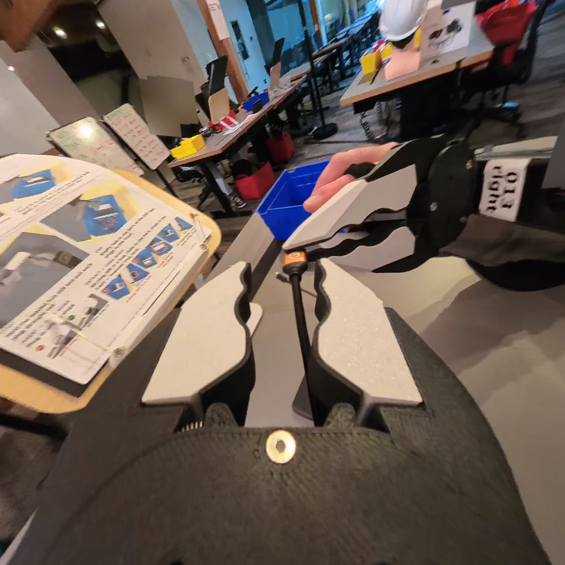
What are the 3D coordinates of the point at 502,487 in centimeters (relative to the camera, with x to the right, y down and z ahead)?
(4.3, 4.0, 4.7)

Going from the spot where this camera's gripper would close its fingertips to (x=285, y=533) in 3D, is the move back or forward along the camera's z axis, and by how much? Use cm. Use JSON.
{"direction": "back", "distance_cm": 10.4}

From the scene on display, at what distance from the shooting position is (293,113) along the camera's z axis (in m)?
3.791

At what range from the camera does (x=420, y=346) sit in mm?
76

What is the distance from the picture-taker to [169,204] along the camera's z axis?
0.418 m

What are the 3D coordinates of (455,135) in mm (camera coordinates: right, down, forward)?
(1585, -1350, 2177)

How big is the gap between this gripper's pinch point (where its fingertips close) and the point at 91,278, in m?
0.310

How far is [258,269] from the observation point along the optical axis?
59.4 cm

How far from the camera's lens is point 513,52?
1.592m

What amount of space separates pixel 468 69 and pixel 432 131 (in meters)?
1.125

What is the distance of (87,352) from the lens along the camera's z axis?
28.0cm

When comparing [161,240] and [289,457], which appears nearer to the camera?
[289,457]

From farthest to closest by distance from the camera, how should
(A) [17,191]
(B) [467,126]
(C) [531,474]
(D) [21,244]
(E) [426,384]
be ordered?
(B) [467,126] → (A) [17,191] → (D) [21,244] → (C) [531,474] → (E) [426,384]

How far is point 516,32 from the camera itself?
5.024 ft

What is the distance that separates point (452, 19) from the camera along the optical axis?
51.64 inches

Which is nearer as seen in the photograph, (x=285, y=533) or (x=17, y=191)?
(x=285, y=533)

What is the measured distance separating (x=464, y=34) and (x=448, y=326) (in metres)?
1.921

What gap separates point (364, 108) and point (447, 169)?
1.861 m

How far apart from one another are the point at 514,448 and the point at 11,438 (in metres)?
2.625

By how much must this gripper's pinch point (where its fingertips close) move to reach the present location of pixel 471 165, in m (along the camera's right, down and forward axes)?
(0.137, -0.075, 0.030)

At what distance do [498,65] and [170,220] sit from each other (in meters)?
2.491

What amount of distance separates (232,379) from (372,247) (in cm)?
13.3

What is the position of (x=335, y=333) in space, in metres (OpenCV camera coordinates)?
(0.018, 0.017, 0.081)

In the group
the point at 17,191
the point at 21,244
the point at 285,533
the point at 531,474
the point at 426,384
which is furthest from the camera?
the point at 17,191

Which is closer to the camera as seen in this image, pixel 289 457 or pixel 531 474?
pixel 289 457

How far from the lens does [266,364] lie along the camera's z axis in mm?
405

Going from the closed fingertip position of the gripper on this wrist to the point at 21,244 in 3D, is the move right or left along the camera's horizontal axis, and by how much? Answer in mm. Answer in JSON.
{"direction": "left", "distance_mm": 336}
